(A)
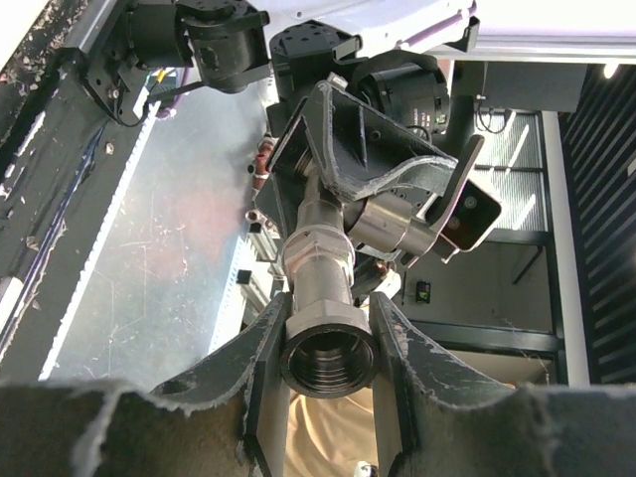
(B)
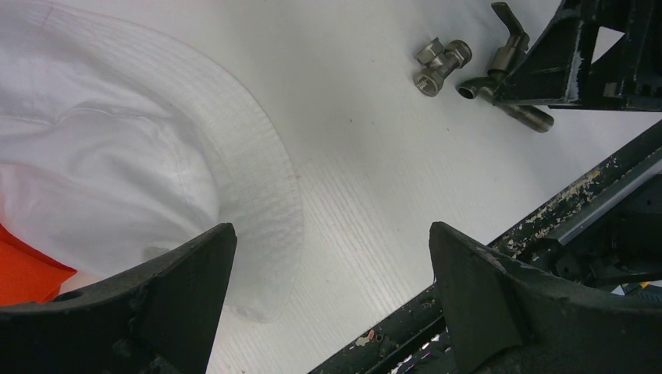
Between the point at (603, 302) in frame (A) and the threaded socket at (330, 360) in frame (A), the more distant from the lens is the point at (603, 302) in frame (A).
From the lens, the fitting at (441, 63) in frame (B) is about 305 mm away.
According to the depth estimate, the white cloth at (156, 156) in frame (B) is 200 mm from the camera.
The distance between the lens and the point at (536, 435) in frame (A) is 31 mm.
